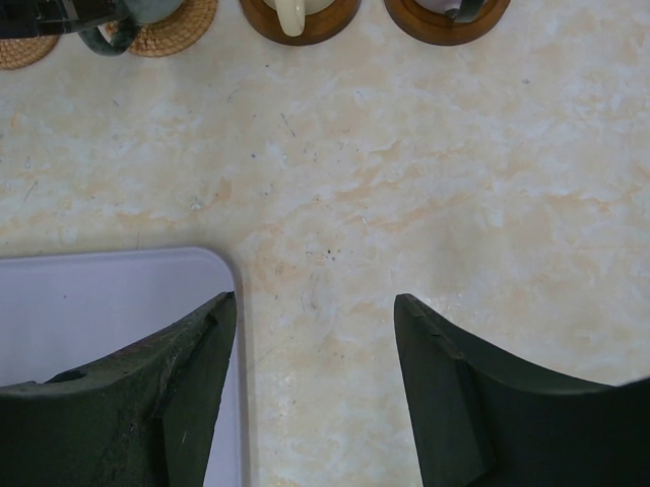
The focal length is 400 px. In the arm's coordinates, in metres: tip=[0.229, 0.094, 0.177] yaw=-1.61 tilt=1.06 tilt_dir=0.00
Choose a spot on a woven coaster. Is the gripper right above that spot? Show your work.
Woven coaster: pixel (181, 28)
Going straight down, the gripper lands at: (331, 310)
Gap right in the image ≈ -0.132 m
Gap up in the image ≈ 0.242 m
Image right, in the arm's axes = (cos(yaw), sin(yaw)) = (cos(-1.61), sin(-1.61)) = (-0.039, -0.999)
Image up, in the arm's axes = (-sin(yaw), cos(yaw)) = (0.999, -0.039)
Move = gap right × image right + gap up × image up = -0.132 × (-0.039, -0.999) + 0.242 × (0.999, -0.039) = (0.247, 0.122) m
Target = tip + move = (0.229, 0.094) + (0.247, 0.122) = (0.476, 0.216) m
Distance to move = √(0.247² + 0.122²) = 0.275 m
Lined up (within 0.02 m)? 0.275 ≥ 0.02, so no
